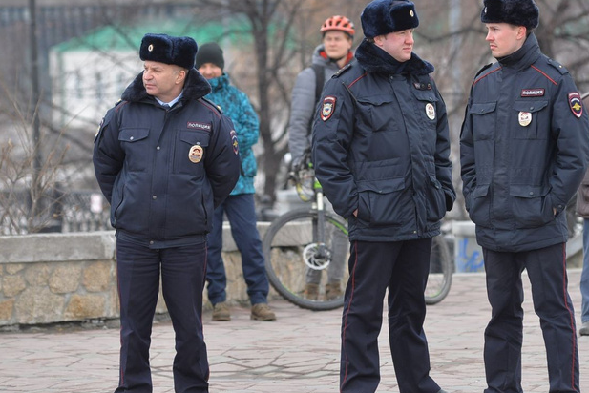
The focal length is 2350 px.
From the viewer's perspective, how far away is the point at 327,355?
14821 millimetres

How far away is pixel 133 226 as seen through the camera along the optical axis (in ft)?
36.7

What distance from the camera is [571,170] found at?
10783 millimetres

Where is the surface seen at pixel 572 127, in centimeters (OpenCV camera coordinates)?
(128, -32, 1083)

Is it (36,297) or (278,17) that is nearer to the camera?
(36,297)

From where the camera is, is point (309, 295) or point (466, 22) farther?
point (466, 22)

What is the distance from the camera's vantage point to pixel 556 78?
1098 cm

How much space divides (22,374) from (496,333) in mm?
3909

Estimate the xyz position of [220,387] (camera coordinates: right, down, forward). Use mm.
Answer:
(-413, 1061, 13042)

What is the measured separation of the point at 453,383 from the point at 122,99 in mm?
2676

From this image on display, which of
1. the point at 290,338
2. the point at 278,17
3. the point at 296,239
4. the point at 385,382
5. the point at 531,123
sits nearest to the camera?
the point at 531,123

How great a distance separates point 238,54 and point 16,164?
35097 millimetres

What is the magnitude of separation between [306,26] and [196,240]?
31531mm

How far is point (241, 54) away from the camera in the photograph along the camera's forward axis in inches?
1967

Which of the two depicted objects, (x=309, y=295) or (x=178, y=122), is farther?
(x=309, y=295)

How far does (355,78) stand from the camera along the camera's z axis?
11541mm

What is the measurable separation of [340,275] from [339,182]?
22.6 ft

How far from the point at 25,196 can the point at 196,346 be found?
7.68m

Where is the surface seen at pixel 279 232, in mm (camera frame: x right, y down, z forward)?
(-122, 286, 18788)

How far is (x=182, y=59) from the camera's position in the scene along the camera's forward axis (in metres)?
11.4

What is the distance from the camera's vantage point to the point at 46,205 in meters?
18.8

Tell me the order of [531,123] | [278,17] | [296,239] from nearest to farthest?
1. [531,123]
2. [296,239]
3. [278,17]

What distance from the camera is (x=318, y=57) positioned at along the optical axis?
57.8 ft
